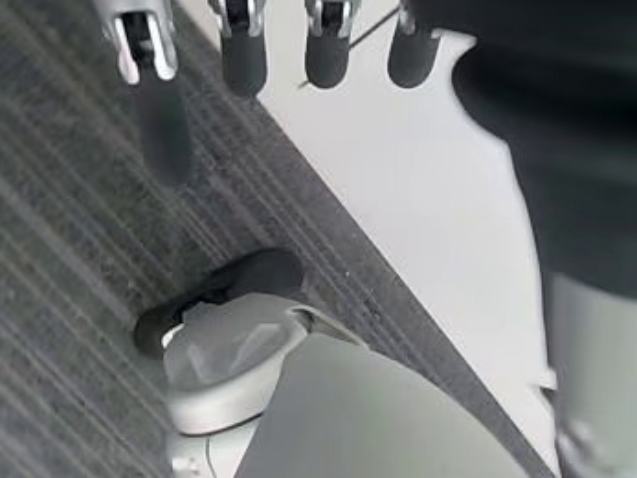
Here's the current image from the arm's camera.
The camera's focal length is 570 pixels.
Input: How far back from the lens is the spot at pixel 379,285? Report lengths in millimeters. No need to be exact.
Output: 699 millimetres
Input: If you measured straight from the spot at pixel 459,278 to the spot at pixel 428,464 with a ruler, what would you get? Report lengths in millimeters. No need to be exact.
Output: 475 millimetres
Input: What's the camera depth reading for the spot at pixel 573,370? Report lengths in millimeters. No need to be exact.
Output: 72 millimetres
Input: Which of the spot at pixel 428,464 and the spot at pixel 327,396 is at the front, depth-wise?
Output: the spot at pixel 428,464
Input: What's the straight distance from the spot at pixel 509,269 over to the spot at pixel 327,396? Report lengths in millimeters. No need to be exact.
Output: 388 millimetres
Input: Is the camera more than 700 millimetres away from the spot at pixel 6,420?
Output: no
